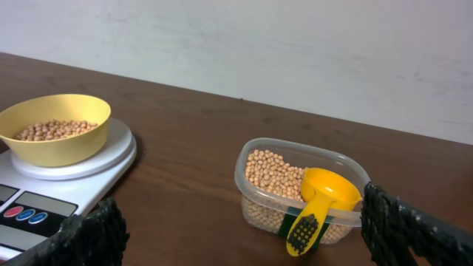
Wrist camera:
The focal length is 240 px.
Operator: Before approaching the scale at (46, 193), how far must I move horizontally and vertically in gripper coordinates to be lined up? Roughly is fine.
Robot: left: 0.21 m; down: 0.10 m
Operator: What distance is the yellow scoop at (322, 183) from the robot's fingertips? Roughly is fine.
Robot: 0.22 m
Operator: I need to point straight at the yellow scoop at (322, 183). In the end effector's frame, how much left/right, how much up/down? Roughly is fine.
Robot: right: 0.11 m; down: 0.11 m
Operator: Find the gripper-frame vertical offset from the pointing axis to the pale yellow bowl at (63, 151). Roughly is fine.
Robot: down: 0.06 m
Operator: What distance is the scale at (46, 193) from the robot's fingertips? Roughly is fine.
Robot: 0.27 m
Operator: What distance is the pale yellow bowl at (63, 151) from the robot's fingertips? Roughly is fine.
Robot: 0.25 m
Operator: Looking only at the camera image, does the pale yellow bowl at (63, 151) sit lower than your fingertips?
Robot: no
